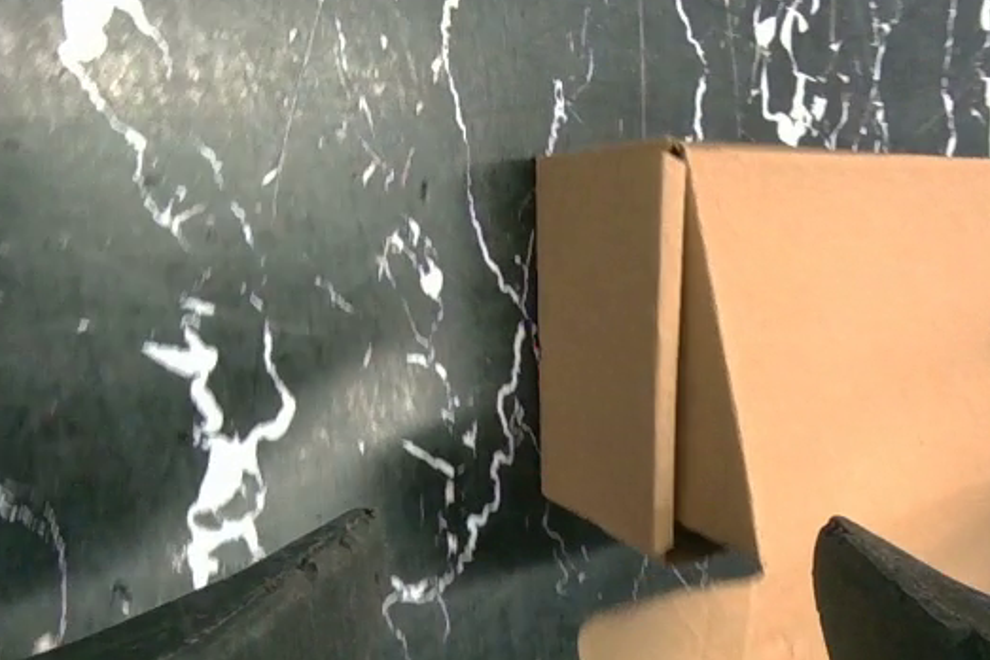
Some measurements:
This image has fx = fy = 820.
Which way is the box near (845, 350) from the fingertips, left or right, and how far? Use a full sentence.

The lateral move that lines the hand up with the box is 6.0cm right.

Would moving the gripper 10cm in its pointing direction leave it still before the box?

no

